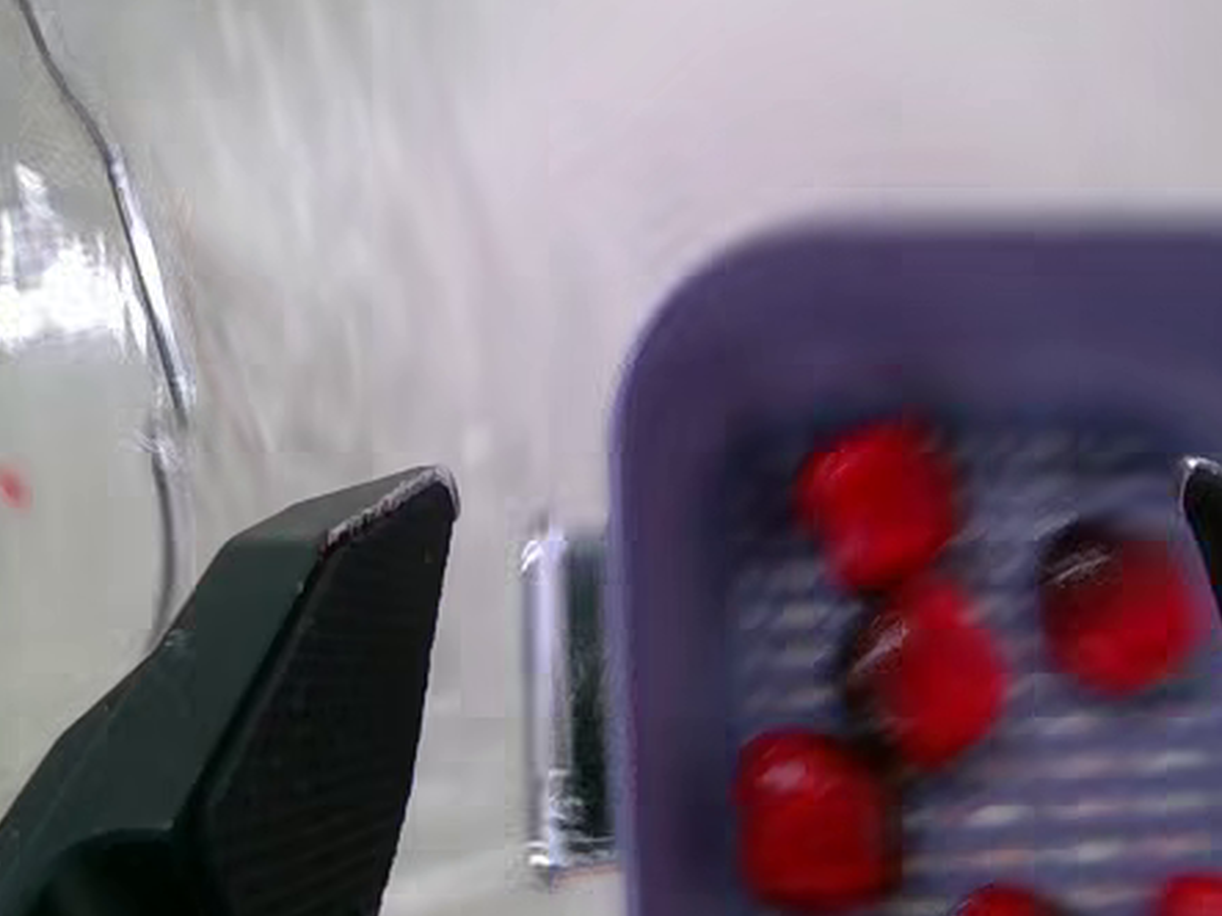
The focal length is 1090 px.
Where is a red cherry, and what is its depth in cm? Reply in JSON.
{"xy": [820, 823], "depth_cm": 18.1}
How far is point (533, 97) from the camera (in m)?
0.23
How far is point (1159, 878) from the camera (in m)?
0.19
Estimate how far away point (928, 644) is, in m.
0.19
